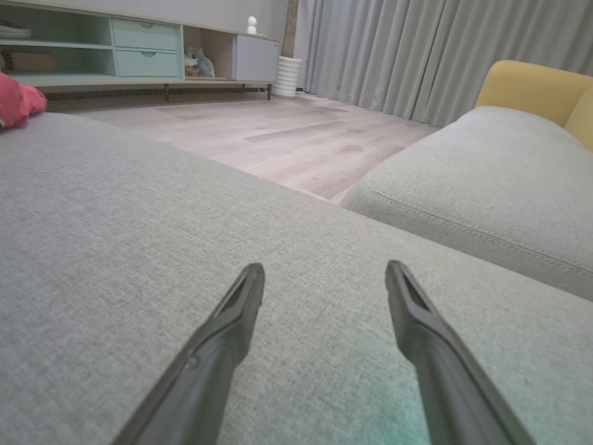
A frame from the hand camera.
<question>What's the depth to the spot at (466, 263)? Reply in plain English.</question>
<answer>The spot at (466, 263) appears at a camera distance of 193mm.</answer>
<question>delta depth the spot at (480, 199) vs the spot at (299, 251)? Reply in plain English.</question>
<answer>Relative to the camera, the spot at (480, 199) is deeper than the spot at (299, 251) by 210mm.</answer>
<question>Estimate how far the spot at (480, 199) lies from the spot at (466, 263) in the physical scene. Reply in plain English.</question>
<answer>A string stretched from the spot at (466, 263) to the spot at (480, 199) would measure 237mm.</answer>
